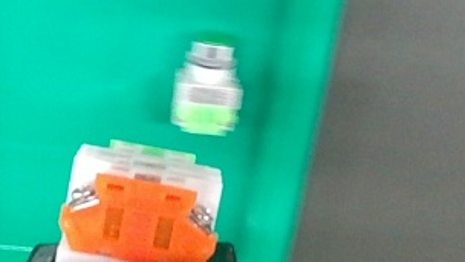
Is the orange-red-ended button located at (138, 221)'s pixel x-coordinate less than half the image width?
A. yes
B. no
A
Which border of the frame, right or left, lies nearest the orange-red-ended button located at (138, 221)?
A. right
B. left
B
